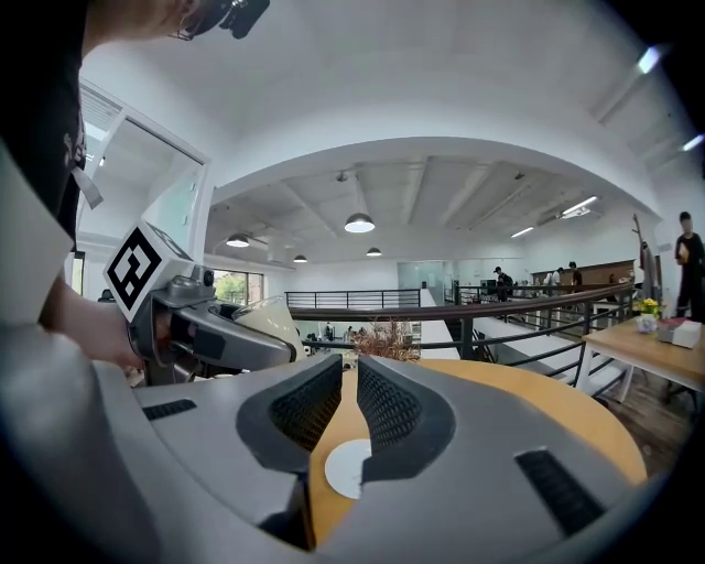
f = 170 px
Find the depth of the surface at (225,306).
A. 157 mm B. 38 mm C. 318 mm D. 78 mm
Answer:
A
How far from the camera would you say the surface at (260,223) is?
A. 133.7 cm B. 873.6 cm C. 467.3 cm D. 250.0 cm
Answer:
C
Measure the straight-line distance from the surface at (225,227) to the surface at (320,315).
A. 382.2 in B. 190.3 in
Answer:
B
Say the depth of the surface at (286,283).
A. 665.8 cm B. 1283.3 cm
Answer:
A
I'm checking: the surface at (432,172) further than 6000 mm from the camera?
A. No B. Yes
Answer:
A
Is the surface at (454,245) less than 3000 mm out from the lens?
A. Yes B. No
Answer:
B
